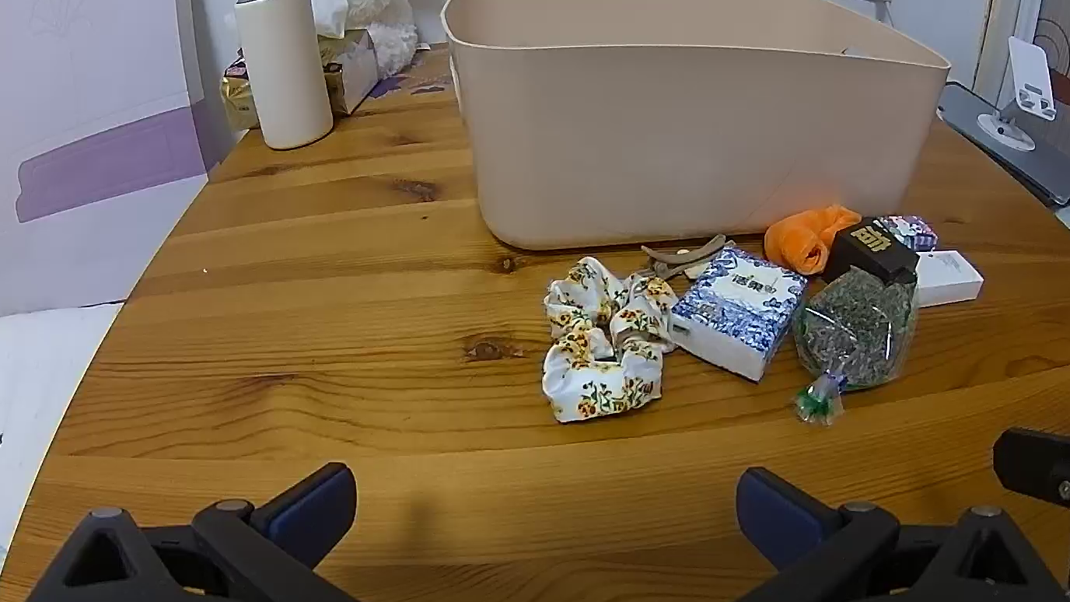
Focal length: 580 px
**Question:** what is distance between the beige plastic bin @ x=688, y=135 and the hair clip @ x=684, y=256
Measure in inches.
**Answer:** 2.5 inches.

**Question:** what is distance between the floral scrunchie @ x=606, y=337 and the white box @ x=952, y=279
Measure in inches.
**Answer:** 8.3 inches.

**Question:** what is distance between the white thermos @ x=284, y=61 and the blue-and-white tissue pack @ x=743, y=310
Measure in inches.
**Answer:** 15.3 inches.

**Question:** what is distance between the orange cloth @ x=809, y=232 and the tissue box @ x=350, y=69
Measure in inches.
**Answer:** 16.7 inches.

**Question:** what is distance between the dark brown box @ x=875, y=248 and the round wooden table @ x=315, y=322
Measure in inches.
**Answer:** 11.4 inches.

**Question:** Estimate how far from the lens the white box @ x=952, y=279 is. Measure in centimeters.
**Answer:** 27.3 centimeters.

